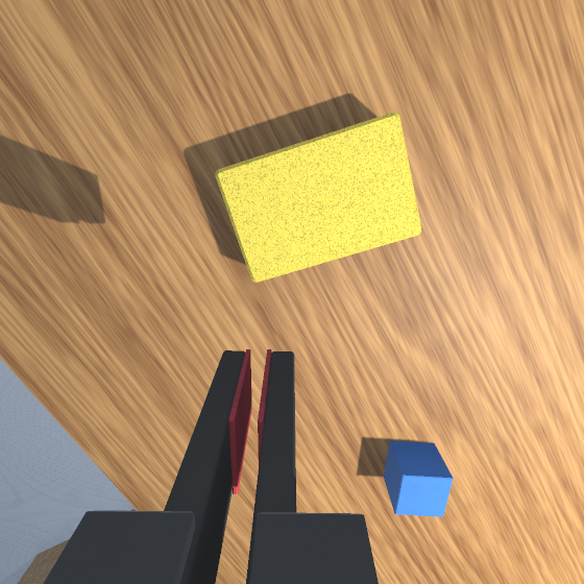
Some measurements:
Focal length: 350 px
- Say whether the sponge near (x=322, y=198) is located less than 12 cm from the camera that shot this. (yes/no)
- no
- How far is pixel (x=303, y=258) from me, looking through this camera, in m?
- approximately 0.209 m
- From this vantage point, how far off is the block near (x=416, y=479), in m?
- approximately 0.252 m
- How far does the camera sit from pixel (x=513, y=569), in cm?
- approximately 32.9 cm
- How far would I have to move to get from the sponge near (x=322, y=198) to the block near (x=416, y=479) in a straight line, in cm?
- approximately 20.8 cm
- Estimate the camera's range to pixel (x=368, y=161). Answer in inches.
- approximately 7.6 in
